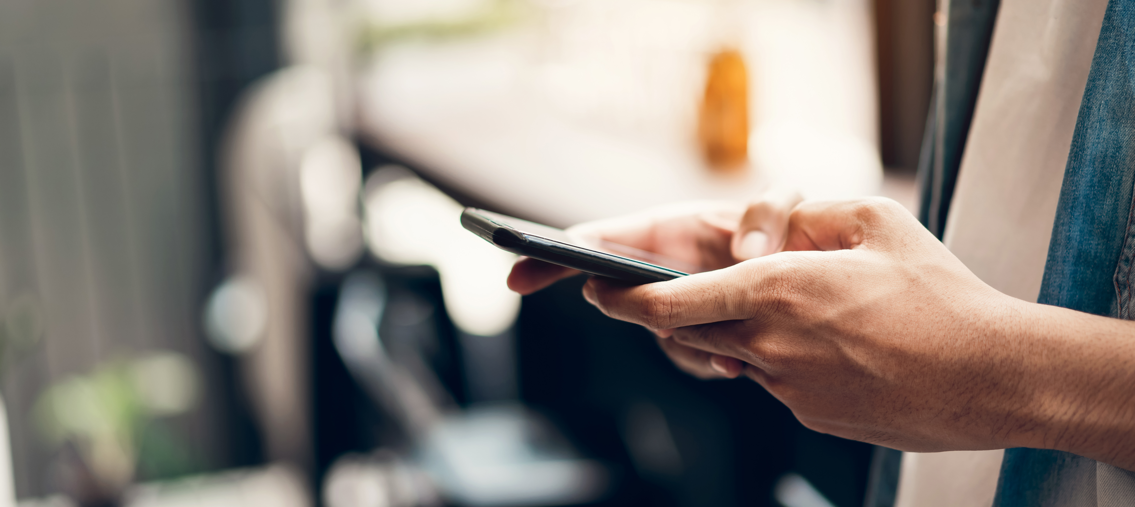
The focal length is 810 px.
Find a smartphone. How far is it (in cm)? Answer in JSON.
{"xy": [572, 248], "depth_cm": 37.3}
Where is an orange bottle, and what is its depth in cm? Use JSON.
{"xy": [725, 112], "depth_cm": 104.7}
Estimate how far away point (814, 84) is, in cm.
120.3
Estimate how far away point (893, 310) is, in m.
0.354
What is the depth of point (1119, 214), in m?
0.373
